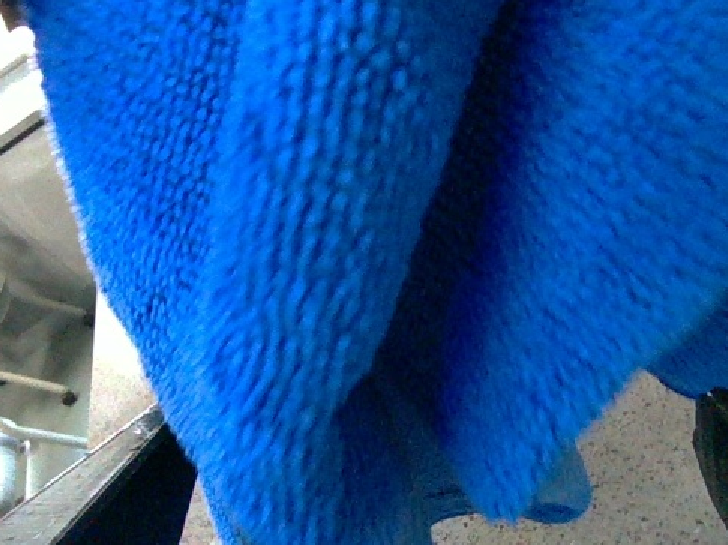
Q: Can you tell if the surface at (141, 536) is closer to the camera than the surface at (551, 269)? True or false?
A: false
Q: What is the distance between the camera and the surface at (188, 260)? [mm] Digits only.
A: 69
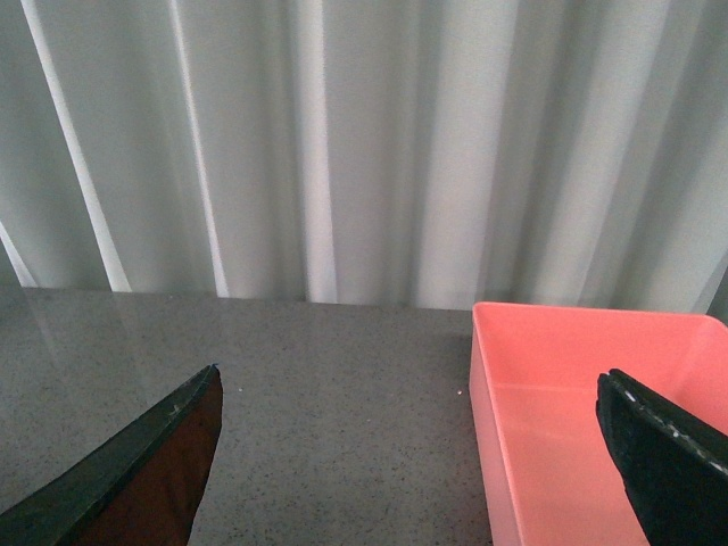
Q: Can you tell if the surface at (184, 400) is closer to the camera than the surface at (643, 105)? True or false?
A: true
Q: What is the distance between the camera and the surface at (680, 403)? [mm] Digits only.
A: 486
